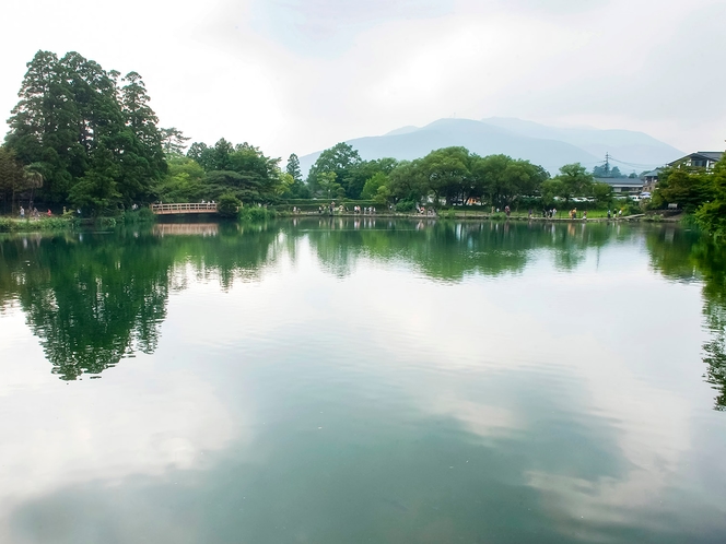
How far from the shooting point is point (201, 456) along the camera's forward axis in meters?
5.11

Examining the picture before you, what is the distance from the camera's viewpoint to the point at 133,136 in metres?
36.3

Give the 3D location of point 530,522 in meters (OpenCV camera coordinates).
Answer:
(1.30, 1.96, 4.31)

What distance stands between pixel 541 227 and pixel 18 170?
34.4 metres

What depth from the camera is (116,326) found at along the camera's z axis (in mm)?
9645

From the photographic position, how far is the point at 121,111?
37396 millimetres

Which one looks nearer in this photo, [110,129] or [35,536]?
[35,536]

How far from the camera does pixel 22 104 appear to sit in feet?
112

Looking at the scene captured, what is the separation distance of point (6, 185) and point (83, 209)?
466 centimetres

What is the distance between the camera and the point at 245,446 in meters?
5.35

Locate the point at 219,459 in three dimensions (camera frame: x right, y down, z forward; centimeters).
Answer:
(-138, 180, 506)

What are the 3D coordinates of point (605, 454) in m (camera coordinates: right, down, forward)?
(2.35, 1.79, 5.44)

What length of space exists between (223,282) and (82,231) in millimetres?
21273

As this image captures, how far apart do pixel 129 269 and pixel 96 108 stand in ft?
83.6

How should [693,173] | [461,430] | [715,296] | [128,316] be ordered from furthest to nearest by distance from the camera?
[693,173]
[715,296]
[128,316]
[461,430]

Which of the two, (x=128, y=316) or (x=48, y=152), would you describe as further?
(x=48, y=152)

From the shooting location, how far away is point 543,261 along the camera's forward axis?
19791mm

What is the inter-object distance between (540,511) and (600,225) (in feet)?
133

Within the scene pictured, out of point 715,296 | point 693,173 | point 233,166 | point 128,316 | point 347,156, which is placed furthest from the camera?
point 347,156

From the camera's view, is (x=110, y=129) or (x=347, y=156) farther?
(x=347, y=156)

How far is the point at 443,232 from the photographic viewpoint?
1326 inches

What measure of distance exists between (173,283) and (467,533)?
38.8 feet

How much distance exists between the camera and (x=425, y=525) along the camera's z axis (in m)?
4.23
